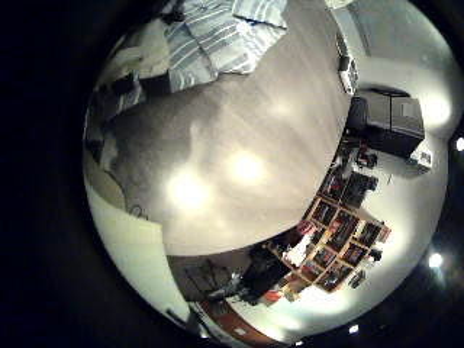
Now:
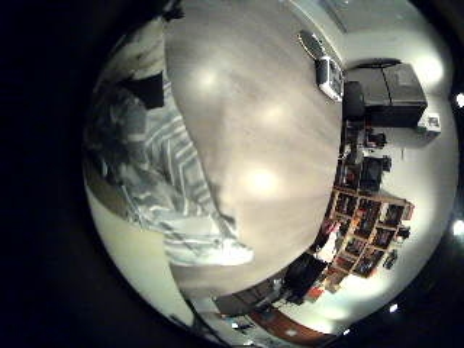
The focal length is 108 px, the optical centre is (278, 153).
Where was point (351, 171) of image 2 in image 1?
[337, 183]
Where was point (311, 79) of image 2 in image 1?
[334, 65]
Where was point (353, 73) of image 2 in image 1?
[362, 92]
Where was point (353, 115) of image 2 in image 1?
[353, 127]
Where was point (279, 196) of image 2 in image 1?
[294, 126]
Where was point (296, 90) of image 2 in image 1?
[325, 62]
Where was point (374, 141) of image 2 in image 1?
[366, 159]
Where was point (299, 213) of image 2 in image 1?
[301, 167]
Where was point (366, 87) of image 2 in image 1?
[370, 109]
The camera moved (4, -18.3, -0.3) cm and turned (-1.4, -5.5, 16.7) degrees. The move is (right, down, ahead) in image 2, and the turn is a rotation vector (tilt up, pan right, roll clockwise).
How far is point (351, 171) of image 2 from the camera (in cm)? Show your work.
Same point in image 1: (337, 183)
Lens distortion: too large to triangulate
Depth by eye ≈ 163.3 cm
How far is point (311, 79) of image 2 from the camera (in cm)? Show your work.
Same point in image 1: (334, 65)
Lens distortion: too large to triangulate
Depth by eye ≈ 30.8 cm
